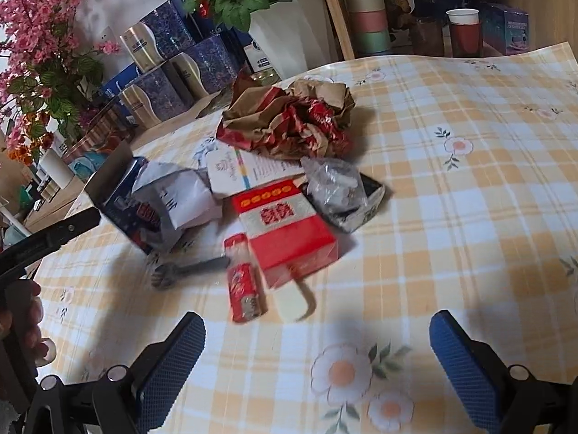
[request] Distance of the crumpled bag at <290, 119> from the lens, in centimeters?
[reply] 24 centimeters
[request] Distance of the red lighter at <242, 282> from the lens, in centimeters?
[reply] 21 centimeters
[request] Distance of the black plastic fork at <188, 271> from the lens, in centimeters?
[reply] 24 centimeters
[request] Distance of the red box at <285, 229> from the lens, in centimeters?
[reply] 20 centimeters
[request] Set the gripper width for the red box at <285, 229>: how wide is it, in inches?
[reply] 2 inches
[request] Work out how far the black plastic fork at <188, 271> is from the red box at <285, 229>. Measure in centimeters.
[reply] 11 centimeters
